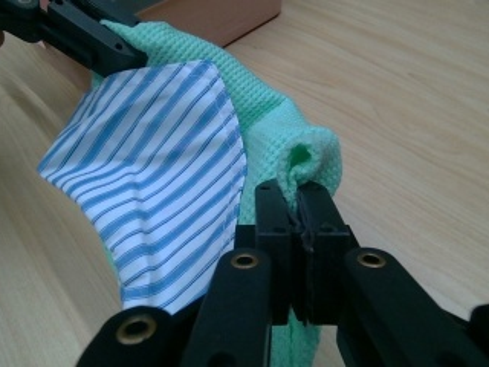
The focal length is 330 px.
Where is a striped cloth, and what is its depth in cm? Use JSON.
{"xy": [145, 156], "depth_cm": 14.6}
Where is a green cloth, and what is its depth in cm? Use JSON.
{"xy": [291, 147], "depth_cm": 10.8}
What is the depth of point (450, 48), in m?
0.331
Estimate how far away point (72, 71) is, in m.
0.324
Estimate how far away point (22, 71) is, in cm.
36.2
